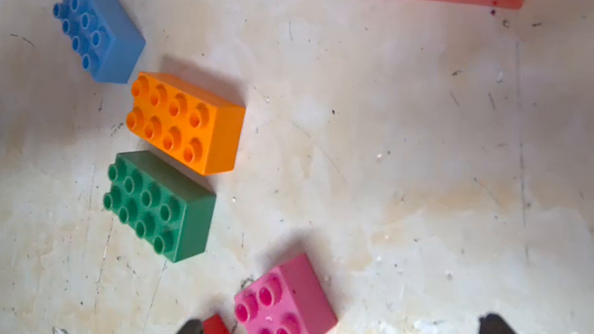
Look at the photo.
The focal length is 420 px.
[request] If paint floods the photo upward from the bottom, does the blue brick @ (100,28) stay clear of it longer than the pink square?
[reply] yes
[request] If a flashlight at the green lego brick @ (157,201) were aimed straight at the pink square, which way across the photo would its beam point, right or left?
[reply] right
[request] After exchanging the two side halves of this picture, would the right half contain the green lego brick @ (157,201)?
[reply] yes
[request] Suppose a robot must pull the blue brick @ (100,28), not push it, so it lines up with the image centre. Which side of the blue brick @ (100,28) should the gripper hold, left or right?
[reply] right
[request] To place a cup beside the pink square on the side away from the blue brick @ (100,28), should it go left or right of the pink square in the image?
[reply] right
